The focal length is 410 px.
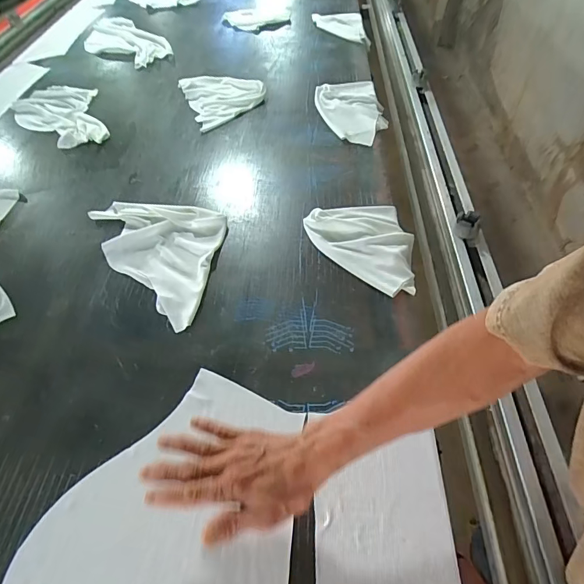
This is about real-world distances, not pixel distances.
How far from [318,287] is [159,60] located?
0.929 meters

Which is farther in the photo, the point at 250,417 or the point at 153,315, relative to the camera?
the point at 153,315

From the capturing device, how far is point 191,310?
603 mm

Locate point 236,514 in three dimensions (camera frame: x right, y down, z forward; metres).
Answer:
(-0.050, 0.199, 0.369)

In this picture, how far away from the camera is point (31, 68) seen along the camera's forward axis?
3.741ft

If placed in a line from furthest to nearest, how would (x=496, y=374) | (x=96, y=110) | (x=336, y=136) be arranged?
(x=96, y=110) > (x=336, y=136) > (x=496, y=374)

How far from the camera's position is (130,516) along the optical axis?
44.0 cm

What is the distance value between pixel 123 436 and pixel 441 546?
0.378 metres

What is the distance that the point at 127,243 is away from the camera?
691mm

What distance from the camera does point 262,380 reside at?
538mm

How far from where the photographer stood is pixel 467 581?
3.097ft

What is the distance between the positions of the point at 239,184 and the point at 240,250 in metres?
0.187

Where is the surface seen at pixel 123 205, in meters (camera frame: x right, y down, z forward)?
(-0.316, -0.162, 0.752)

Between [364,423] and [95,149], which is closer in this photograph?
[364,423]

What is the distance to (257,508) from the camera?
365 millimetres

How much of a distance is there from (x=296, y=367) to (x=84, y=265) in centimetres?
40.7

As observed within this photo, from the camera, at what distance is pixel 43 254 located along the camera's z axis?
0.701 meters

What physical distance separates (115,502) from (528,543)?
43.4cm

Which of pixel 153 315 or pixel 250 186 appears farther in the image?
pixel 250 186

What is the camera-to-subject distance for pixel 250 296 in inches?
24.48

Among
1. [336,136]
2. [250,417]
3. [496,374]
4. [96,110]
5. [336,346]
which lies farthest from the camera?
[96,110]

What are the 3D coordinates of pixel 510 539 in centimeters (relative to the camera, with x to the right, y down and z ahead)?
(22.3, 25.3, 42.7)

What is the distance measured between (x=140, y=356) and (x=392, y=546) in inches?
15.22
